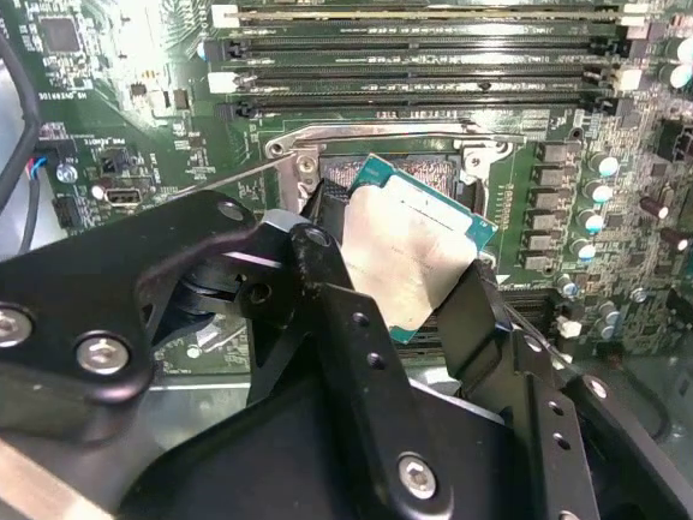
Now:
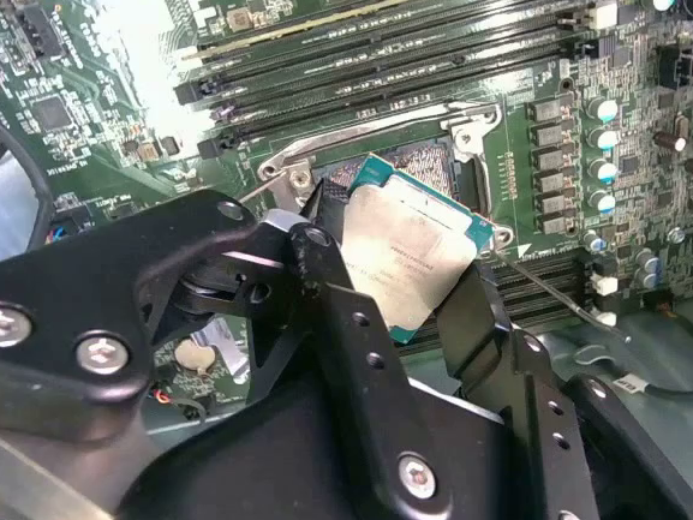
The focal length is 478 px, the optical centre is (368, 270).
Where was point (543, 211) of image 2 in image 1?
[528, 247]
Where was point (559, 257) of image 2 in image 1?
[532, 293]
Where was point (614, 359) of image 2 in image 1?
hidden
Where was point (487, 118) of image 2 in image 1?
[498, 147]
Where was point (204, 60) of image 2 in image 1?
[242, 22]
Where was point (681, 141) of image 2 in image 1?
[665, 209]
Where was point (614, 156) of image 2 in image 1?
[602, 210]
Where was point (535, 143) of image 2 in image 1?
[536, 181]
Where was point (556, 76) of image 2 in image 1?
[569, 123]
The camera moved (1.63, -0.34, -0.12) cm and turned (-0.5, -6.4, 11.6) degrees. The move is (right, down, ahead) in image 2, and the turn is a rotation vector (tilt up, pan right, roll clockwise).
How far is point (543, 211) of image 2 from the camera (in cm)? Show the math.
Match in image 1: (528, 247)
Lens distortion: small
Without the rotation = (528, 247) rotated by (0.5, 6.4, -11.6) degrees = (581, 203)
Parallax in x = 581 - 543 = 38 px
Pixels from centre = 581 - 368 = 213 px
Depth = (focal length * move right - pixels from centre * move ahead) / parallax = (478 * 1.63 - 213 * (-0.12)) / 38 = (779.14 - (-25.56)) / 38 = 804.7 / 38 = 21.2 cm
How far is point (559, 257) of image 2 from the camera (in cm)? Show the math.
Match in image 1: (532, 293)
Lens distortion: small
Without the rotation = (532, 293) rotated by (0.5, 6.4, -11.6) degrees = (595, 249)
Parallax in x = 595 - 559 = 36 px
Pixels from centre = 595 - 368 = 227 px
Depth = (focal length * move right - pixels from centre * move ahead) / parallax = (478 * 1.63 - 227 * (-0.12)) / 36 = (779.14 - (-27.24)) / 36 = 806.38 / 36 = 22.4 cm
